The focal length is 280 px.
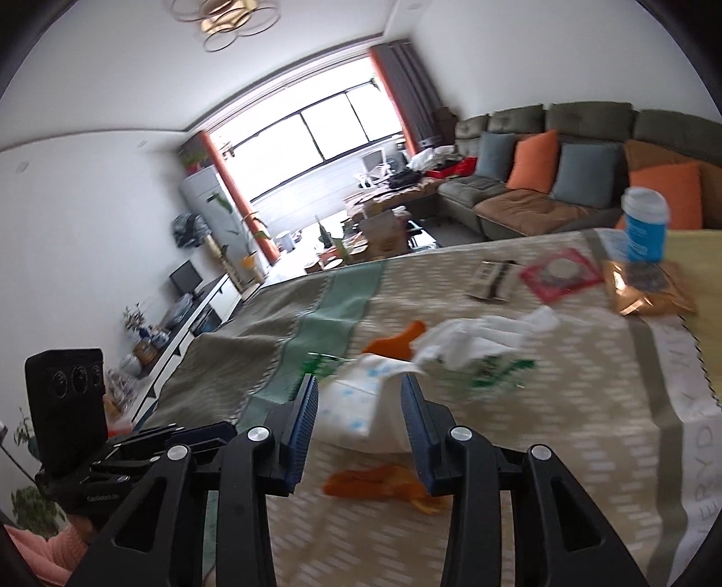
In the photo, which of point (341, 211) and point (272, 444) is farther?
point (341, 211)

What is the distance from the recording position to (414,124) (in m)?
2.88

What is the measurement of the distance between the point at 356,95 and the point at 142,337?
4.66 m

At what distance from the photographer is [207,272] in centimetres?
294.8

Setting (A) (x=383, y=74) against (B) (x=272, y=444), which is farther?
(A) (x=383, y=74)

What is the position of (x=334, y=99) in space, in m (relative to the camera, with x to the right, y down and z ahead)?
(-0.373, -3.608, 3.711)

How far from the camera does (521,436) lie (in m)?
0.14

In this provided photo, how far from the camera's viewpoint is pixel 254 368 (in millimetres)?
319

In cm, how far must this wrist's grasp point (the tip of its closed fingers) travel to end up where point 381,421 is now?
2.9

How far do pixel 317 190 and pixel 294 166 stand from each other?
0.61 m

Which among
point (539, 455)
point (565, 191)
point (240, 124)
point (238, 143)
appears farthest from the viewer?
point (238, 143)

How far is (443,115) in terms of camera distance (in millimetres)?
2580

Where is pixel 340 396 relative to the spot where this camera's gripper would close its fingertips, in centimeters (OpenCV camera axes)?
(-1.1, 1.8, 4.2)

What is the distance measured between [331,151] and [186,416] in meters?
4.88

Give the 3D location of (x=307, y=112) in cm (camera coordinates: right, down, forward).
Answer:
(-83.8, -339.7, 380.9)

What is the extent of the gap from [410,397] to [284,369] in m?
0.23

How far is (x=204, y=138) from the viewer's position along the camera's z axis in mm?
2802

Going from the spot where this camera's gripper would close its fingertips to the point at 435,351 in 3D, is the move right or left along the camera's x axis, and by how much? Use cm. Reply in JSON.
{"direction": "right", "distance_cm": 4.9}

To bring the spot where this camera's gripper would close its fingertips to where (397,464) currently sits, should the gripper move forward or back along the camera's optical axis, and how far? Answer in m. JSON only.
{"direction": "forward", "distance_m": 0.027}

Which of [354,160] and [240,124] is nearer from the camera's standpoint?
[240,124]

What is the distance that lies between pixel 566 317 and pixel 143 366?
7.393 feet

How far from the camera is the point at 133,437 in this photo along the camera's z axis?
161 millimetres

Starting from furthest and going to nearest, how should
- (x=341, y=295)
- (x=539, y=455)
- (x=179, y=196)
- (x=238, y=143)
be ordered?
1. (x=238, y=143)
2. (x=179, y=196)
3. (x=341, y=295)
4. (x=539, y=455)

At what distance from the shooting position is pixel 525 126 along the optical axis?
1.31 metres

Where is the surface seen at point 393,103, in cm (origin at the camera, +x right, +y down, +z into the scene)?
(47.6, -265.1, 279.5)

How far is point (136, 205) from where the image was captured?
2030 mm

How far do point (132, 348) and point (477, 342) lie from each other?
2356 millimetres
